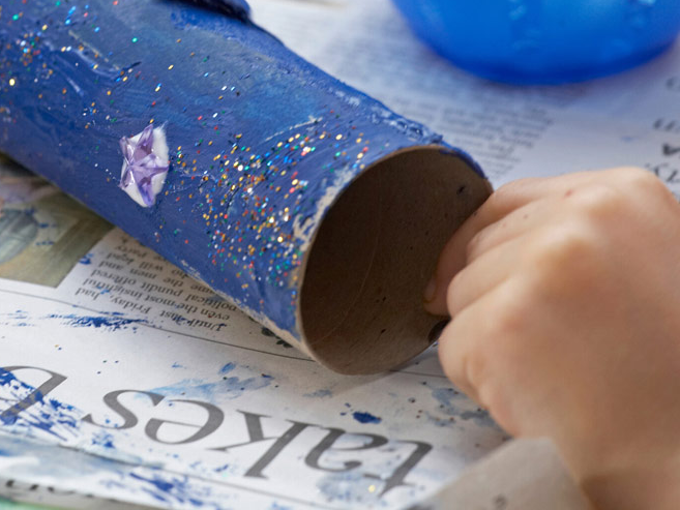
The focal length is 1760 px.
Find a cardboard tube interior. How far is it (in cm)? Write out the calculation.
Position in the image: (384, 260)
Edges: (330, 367), (440, 148)
Size in the image = √((440 − 330)² + (367 − 148)²) = 245 px
True size ≈ 4.4 cm
Depth = focal length × true size / size in the image = 1760 × 4.4 / 245 = 31.6 cm
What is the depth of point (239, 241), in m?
0.31
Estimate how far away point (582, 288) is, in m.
0.29
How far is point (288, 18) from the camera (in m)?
0.42
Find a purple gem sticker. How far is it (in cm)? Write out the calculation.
Position in the image: (144, 165)
Edges: (140, 204), (149, 125)
Size in the image = √((149 − 140)² + (204 − 125)²) = 80 px
True size ≈ 1.4 cm
Depth = focal length × true size / size in the image = 1760 × 1.4 / 80 = 30.8 cm
